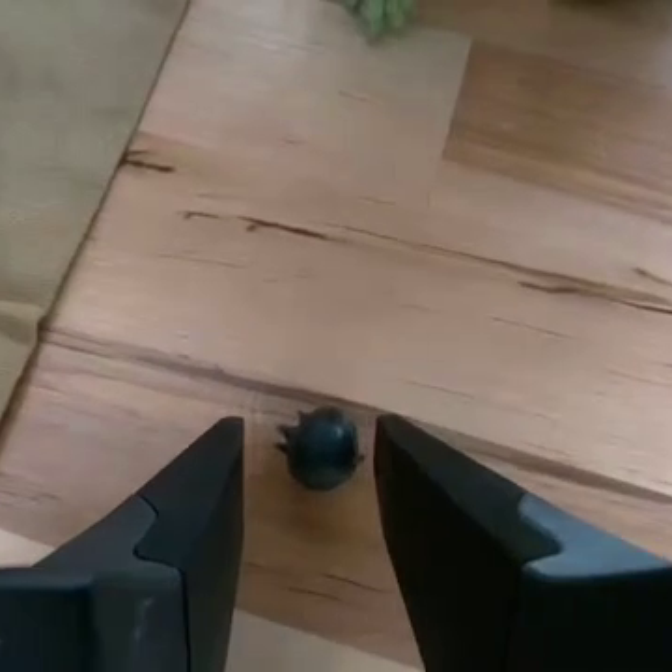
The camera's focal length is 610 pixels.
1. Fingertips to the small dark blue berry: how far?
0.5 centimetres
